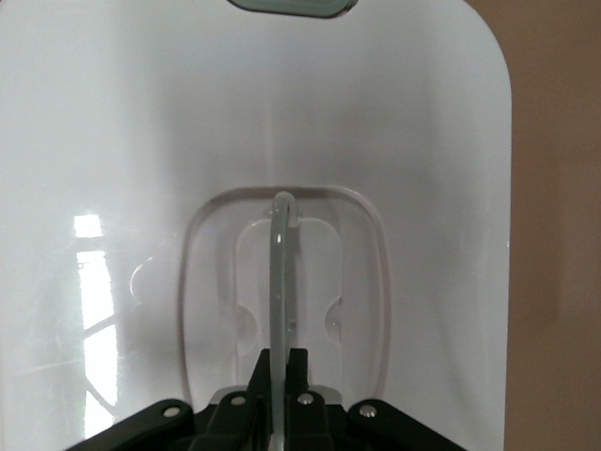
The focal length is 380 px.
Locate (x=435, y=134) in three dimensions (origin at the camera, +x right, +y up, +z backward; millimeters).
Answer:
(91, 62, -252)

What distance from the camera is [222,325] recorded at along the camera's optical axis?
226mm

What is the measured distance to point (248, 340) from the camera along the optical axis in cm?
22.7

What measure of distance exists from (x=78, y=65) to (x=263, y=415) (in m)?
0.20

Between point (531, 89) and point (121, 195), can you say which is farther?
point (531, 89)

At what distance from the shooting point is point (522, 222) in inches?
14.34

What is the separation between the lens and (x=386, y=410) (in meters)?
0.11

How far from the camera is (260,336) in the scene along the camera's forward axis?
0.23m

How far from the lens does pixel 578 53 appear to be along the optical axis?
0.36 meters

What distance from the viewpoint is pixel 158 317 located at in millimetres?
222

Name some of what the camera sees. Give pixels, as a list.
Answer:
- clear central handle (281,274)

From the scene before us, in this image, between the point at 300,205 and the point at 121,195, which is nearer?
the point at 121,195

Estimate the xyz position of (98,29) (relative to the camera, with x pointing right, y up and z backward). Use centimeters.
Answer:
(-10.8, 10.4, -20.1)

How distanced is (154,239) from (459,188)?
20.3 centimetres

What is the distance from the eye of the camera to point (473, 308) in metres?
0.27

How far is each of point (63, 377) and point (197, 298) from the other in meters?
0.09

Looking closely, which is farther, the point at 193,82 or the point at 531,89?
the point at 531,89
